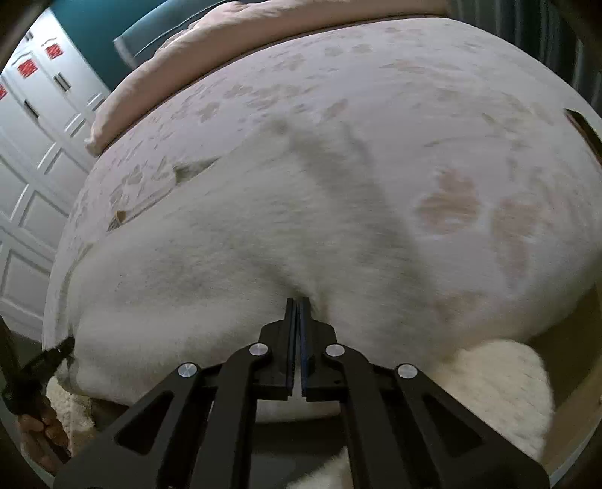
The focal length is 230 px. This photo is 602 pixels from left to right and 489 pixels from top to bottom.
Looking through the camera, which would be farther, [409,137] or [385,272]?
[409,137]

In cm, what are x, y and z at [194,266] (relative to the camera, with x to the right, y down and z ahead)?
(-8.3, 1.7, 16.9)

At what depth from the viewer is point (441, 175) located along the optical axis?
0.150 meters

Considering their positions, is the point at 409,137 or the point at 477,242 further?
the point at 409,137

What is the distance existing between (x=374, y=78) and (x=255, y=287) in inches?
12.09

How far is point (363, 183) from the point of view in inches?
6.58

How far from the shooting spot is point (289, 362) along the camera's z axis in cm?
7.4

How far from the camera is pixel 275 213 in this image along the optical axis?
6.72 inches

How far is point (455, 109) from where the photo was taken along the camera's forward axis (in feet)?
0.583

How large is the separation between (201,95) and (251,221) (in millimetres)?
494

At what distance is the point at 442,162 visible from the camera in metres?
0.155

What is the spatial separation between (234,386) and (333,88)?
328mm

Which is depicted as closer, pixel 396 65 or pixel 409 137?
pixel 409 137

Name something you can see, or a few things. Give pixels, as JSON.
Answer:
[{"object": "fluffy cream rug", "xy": [497, 383]}, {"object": "white panelled wardrobe", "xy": [33, 158]}]

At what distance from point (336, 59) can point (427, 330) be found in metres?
0.444

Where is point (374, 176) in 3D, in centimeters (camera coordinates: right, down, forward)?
(5.7, -5.3, 16.8)

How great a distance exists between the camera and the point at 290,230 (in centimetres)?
16.2

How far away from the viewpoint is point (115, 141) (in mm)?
648
